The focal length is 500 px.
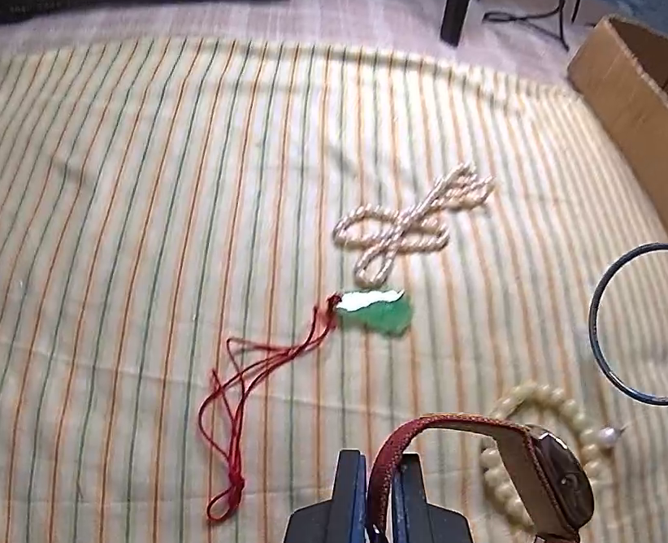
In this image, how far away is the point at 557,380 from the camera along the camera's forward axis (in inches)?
7.87

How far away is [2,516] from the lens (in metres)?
0.13

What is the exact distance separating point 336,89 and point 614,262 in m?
0.18

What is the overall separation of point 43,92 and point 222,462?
0.22 m

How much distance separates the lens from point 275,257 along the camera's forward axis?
20.5cm

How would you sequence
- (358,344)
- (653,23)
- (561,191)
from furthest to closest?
(653,23) → (561,191) → (358,344)

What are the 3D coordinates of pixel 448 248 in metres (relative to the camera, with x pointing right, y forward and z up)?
(0.052, 0.225, 0.011)

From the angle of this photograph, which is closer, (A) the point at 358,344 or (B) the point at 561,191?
(A) the point at 358,344

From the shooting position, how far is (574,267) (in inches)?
9.28

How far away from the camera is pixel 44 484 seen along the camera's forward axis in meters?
0.14

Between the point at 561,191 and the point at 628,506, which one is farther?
the point at 561,191

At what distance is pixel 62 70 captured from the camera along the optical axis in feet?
0.80

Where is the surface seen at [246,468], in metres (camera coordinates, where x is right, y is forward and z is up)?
(-0.030, 0.158, -0.066)

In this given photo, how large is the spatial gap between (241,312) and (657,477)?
202mm

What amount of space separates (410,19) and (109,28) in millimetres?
212

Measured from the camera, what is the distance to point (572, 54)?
1.256 feet

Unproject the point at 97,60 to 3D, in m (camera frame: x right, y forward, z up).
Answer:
(-0.138, 0.251, 0.126)

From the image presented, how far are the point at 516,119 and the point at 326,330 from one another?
0.636ft

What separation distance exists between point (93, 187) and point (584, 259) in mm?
242

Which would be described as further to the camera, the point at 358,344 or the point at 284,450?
the point at 358,344

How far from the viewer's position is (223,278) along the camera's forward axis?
0.20m

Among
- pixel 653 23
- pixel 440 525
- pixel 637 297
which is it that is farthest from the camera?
pixel 653 23

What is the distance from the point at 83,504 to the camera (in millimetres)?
140
